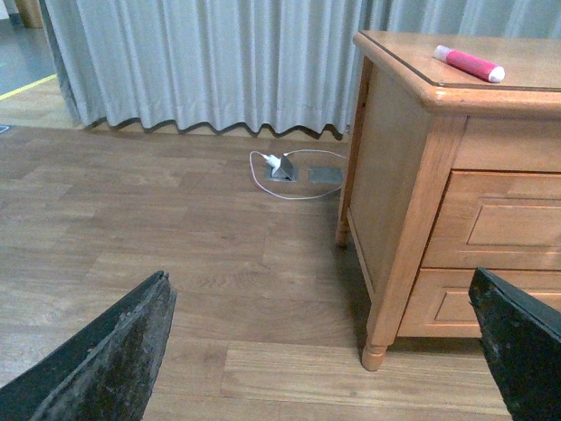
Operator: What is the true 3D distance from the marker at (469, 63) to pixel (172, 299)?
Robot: 43.0 cm
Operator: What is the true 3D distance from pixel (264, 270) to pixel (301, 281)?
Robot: 9.7 cm
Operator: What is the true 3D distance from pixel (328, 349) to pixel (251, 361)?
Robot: 15.0 cm
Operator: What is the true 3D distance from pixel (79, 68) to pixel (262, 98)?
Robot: 75.7 cm
